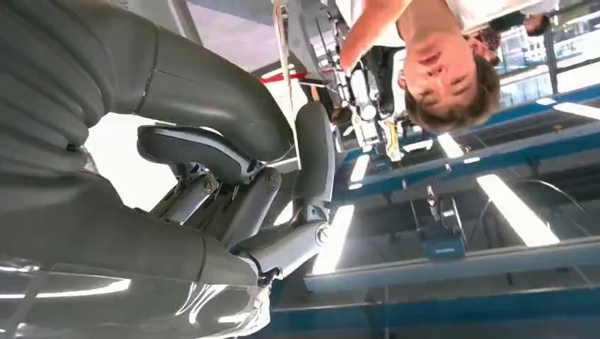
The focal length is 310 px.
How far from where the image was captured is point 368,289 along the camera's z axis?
2.51 meters

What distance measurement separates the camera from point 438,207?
202.9cm

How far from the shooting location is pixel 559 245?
1962 millimetres

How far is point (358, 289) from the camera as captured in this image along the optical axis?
100.14 inches

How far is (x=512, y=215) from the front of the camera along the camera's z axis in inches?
94.98

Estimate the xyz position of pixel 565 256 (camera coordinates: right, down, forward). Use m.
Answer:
(1.700, 0.541, 1.943)

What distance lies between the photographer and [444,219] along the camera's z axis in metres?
1.96

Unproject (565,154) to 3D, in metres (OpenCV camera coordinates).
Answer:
(2.866, -0.189, 3.274)

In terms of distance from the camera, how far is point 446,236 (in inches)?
77.81

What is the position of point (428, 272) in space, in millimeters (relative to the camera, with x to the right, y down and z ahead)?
(957, 753, 2278)

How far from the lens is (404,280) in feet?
7.78

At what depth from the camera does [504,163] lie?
351.5 centimetres
